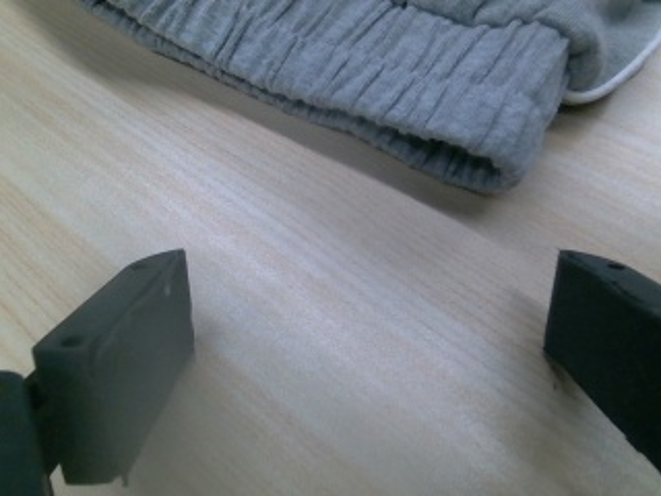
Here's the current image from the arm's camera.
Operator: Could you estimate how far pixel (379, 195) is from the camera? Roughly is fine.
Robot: 12 centimetres
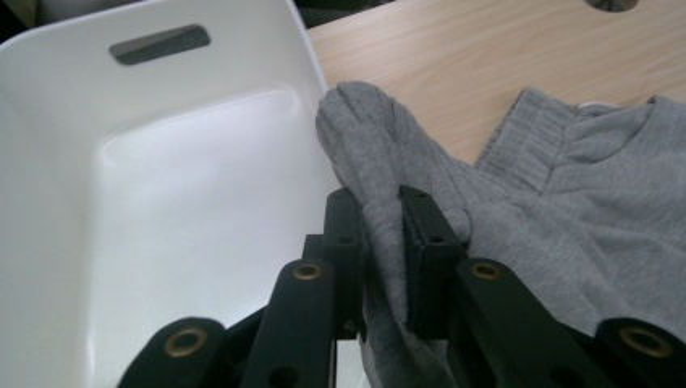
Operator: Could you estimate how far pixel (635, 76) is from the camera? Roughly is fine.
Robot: 29 centimetres
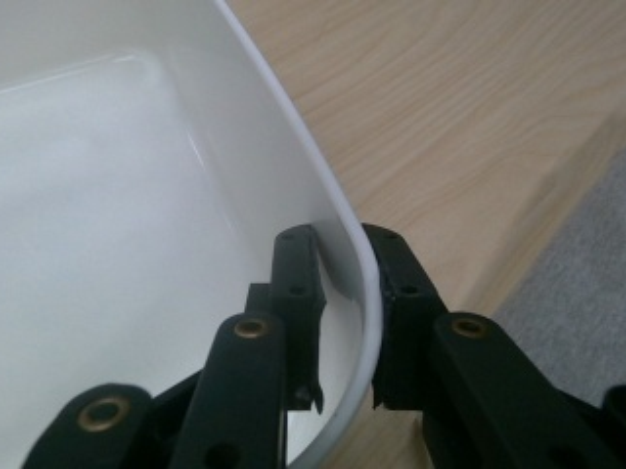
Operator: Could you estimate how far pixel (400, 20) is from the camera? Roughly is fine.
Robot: 30 centimetres
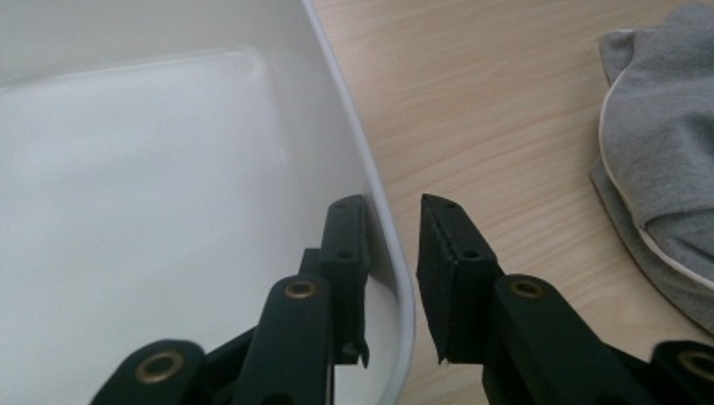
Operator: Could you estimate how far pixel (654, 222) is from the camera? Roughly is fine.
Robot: 18 centimetres
